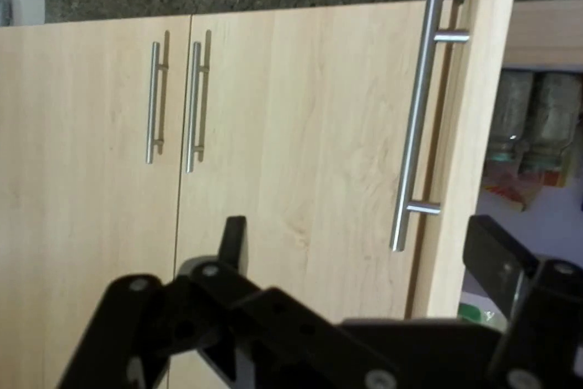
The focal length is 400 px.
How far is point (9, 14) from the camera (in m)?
1.36
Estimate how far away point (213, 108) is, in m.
0.64
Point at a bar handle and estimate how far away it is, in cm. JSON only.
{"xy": [198, 69], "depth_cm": 63.7}
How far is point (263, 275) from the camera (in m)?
0.62
